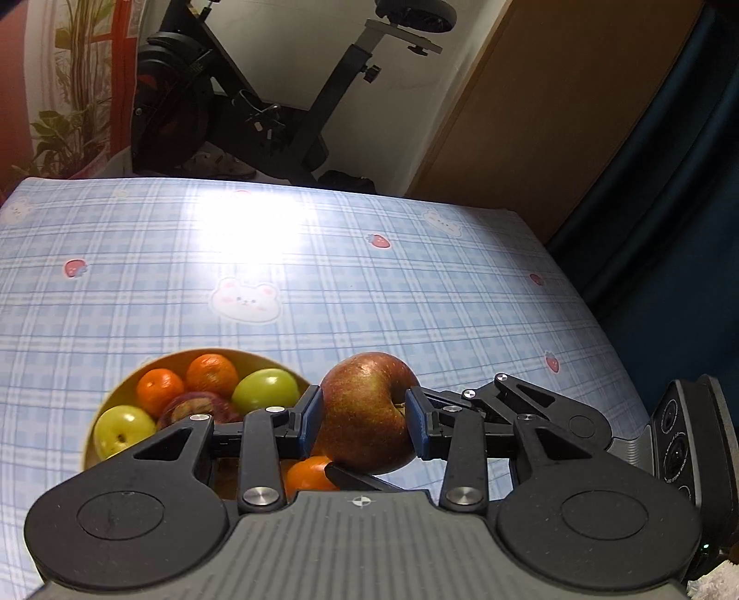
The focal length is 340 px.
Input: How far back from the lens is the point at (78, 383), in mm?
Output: about 196 mm
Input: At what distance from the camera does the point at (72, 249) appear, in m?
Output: about 0.258 m
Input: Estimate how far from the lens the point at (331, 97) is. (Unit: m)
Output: about 0.803 m
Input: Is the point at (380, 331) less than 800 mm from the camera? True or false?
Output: true
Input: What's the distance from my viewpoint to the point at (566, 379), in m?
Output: about 0.378 m
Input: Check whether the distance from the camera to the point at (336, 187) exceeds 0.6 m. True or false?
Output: true
